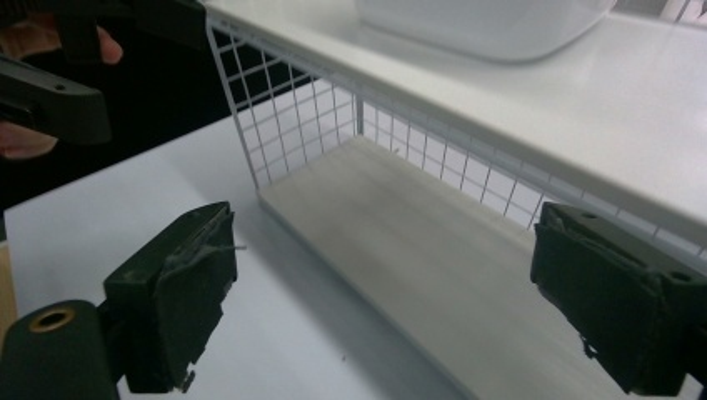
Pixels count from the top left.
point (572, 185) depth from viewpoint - 11 cm.
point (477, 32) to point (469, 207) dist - 22 cm.
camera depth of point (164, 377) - 7 cm.
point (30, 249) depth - 37 cm.
